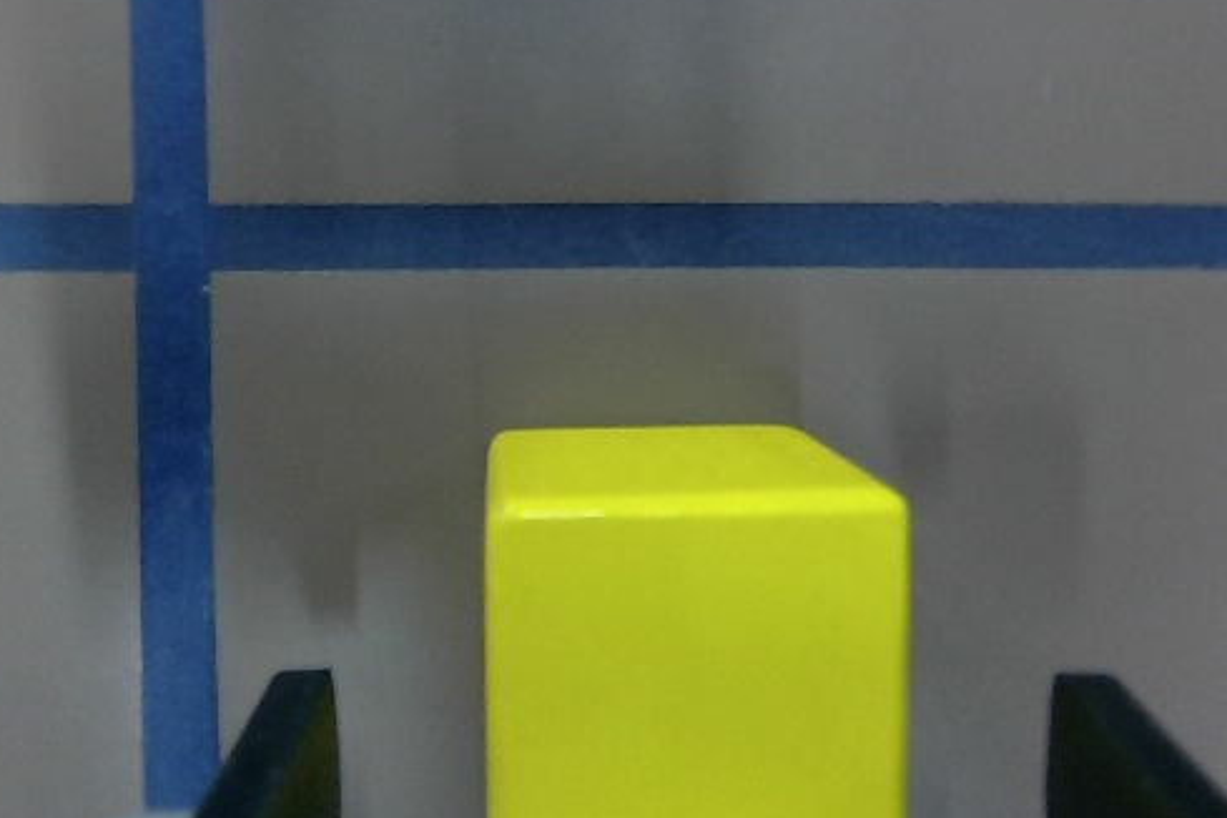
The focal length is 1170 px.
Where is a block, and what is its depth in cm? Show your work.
Pixel: (701, 585)
Endpoints: (488, 668), (904, 668)
Apparent size = 904 - 488 = 416 px
Actual size ≈ 4.9 cm
Distance = focal length × actual size / apparent size = 1170 × 4.9 / 416 = 13.8 cm
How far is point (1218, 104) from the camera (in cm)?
18.5
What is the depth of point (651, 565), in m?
0.14
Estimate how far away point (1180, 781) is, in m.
0.11
